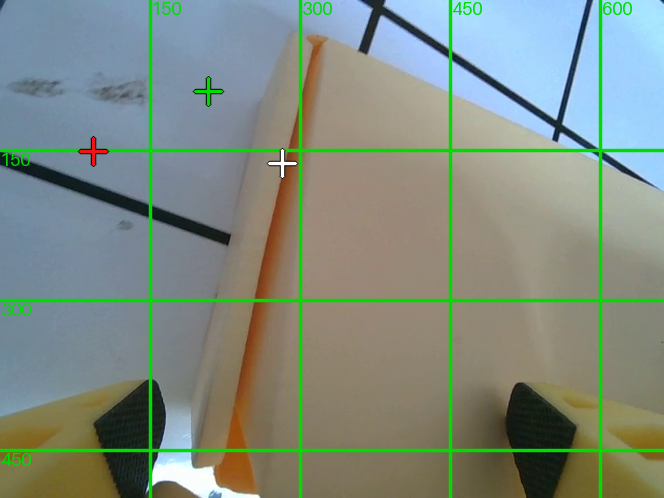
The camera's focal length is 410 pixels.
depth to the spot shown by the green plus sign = 127 mm
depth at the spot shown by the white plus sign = 102 mm
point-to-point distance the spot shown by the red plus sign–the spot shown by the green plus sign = 38 mm
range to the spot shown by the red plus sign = 115 mm
